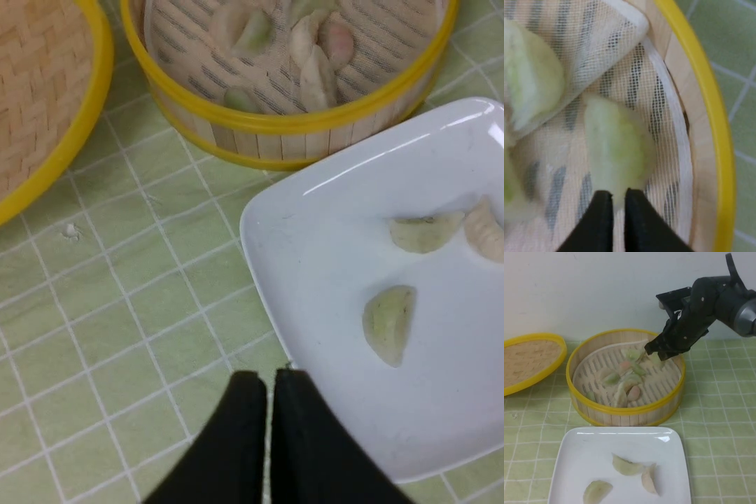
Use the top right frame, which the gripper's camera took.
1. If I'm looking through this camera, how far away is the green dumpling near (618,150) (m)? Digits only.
0.131
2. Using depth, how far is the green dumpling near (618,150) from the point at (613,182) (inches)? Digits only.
0.5
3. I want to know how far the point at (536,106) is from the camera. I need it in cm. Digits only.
13.0
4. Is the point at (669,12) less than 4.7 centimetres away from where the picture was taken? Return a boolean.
False
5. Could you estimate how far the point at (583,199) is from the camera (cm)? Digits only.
14.1
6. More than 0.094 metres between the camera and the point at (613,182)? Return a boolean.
True
